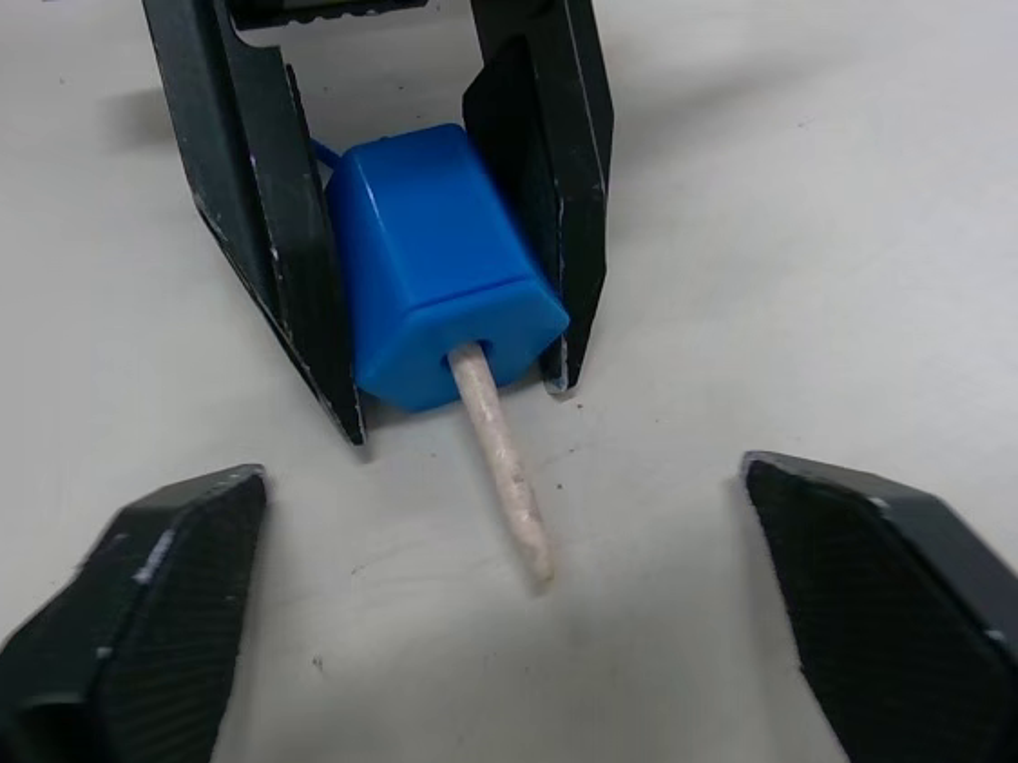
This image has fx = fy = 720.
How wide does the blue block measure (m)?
0.025
